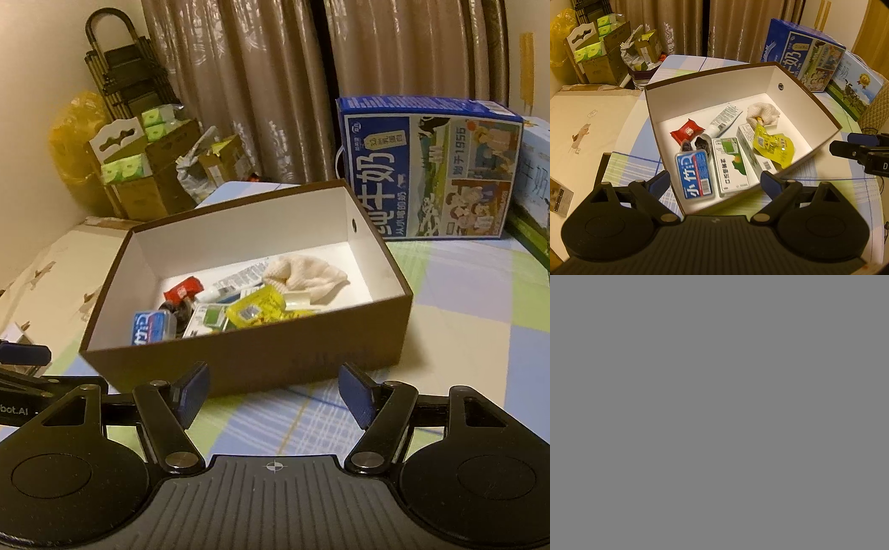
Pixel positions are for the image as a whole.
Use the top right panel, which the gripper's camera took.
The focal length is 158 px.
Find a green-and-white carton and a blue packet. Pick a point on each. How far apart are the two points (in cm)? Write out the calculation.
Green-and-white carton: at (730, 167), depth ≈ 28.5 cm
Blue packet: at (694, 175), depth ≈ 25.4 cm
Offset across the image ≈ 6.2 cm
Depth offset = 28.5 - 25.4 = 3.1 cm
Straight-line distance = √(offset across the image² + depth offset²) = √(6.2² + 3.1²) = 6.9 cm
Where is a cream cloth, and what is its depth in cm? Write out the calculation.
Location: (763, 113)
Edges: (761, 102), (764, 128)
Size in the image = √((764 - 761)² + (128 - 102)²) = 26 px
Actual size ≈ 6.0 cm
Depth = focal length · actual size / size in the image = 158 · 6.0 / 26 = 36.5 cm
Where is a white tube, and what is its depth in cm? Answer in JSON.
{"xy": [725, 122], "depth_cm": 37.0}
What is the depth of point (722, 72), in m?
0.333
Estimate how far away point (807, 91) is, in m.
0.318
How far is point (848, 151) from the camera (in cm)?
13.5
